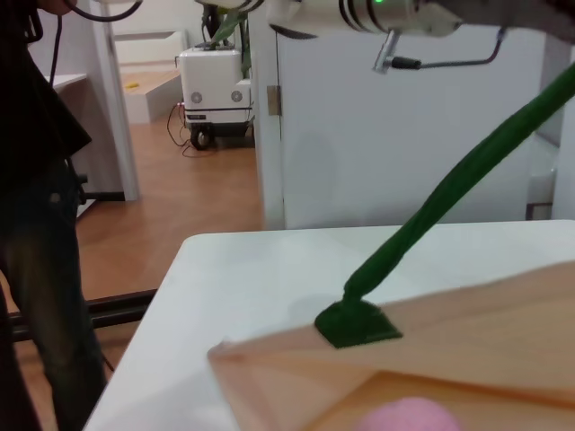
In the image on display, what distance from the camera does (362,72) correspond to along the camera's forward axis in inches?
31.72

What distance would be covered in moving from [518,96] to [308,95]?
12.23 inches

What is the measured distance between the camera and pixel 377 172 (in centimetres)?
86.3

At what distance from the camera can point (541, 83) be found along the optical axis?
805 mm

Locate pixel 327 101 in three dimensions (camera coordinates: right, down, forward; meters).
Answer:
(0.051, -0.174, 0.823)

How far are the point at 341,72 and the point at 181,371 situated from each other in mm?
500

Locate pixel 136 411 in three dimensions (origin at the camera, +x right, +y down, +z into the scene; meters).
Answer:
(-0.130, 0.162, 0.454)

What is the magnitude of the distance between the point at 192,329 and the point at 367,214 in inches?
16.33

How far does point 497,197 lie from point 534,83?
19.0 centimetres

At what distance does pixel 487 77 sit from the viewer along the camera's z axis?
31.76 inches

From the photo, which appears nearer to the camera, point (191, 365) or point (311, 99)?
point (191, 365)

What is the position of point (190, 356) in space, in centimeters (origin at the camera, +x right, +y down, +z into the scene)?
(-9.9, 13.4, 52.0)

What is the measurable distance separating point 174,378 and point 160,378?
0.01 metres

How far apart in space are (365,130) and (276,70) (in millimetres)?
163

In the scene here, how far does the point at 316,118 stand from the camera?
833mm

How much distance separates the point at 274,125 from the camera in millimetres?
837

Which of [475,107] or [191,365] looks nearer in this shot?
[191,365]

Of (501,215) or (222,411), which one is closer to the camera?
(222,411)

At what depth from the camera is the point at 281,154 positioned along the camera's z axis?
0.86 metres

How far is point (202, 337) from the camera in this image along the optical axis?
549mm

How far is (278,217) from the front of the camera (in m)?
0.90
